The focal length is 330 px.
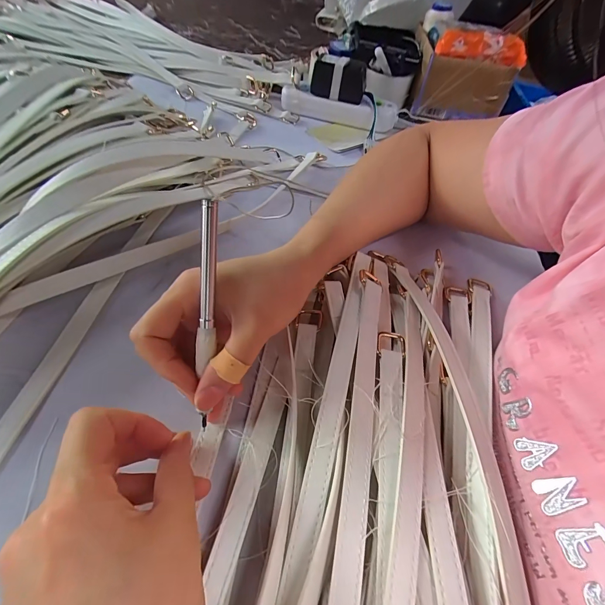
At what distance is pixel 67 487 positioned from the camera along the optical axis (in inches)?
4.91

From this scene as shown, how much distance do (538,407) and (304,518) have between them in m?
0.148

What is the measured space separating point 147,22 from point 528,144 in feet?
2.201

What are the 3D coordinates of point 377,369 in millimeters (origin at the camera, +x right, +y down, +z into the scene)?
(53, 47, 231)

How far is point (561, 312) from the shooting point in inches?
7.32

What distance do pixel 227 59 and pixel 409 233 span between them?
1.424ft

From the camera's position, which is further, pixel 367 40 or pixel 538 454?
pixel 367 40

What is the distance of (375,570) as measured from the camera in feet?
0.541

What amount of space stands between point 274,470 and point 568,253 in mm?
236

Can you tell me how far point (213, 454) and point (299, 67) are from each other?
0.646m

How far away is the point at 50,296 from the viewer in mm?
248

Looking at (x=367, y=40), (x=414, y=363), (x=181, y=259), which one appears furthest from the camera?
(x=367, y=40)

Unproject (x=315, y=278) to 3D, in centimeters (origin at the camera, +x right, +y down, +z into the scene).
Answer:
(1.0, -1.7, 24.2)

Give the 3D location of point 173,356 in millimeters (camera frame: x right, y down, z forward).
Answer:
(-75, 32, 192)

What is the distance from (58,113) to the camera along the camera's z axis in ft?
1.070

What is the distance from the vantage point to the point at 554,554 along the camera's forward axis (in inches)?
6.40

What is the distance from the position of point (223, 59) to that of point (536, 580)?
27.23 inches

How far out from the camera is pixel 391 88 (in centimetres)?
51.9

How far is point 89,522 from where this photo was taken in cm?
12.1

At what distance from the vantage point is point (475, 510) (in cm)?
18.7

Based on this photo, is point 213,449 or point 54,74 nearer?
point 213,449

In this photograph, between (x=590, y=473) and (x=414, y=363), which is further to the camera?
(x=414, y=363)

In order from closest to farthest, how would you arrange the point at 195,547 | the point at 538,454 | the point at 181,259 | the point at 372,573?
1. the point at 195,547
2. the point at 372,573
3. the point at 538,454
4. the point at 181,259
